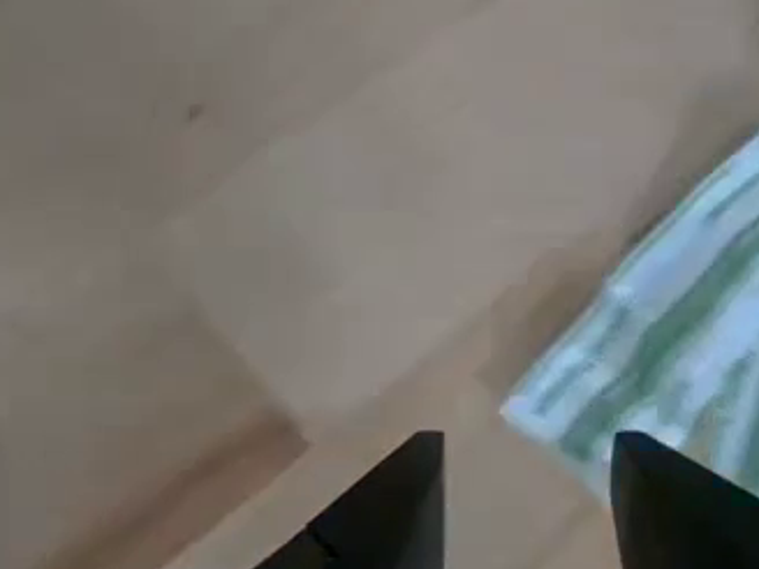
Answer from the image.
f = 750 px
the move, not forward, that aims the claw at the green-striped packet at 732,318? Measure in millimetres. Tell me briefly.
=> Roughly 42 millimetres to the right and 5 millimetres up.
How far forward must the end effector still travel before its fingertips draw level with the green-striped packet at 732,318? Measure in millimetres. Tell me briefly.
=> 45 millimetres ahead.
